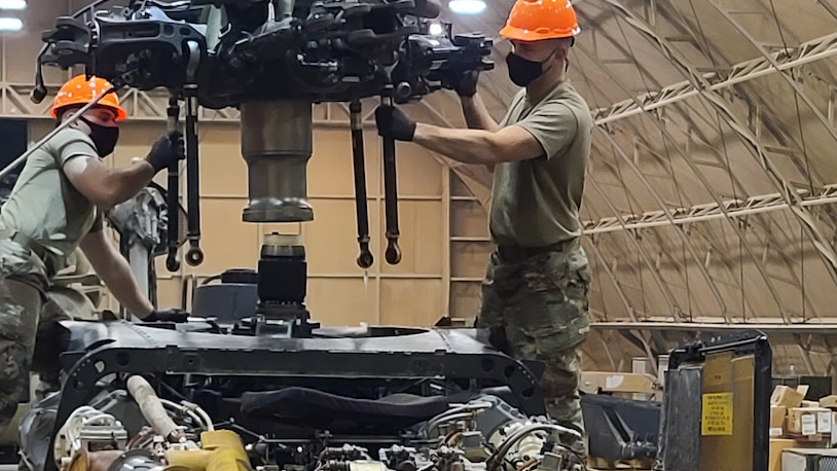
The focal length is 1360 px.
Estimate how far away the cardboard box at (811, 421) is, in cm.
1045.3
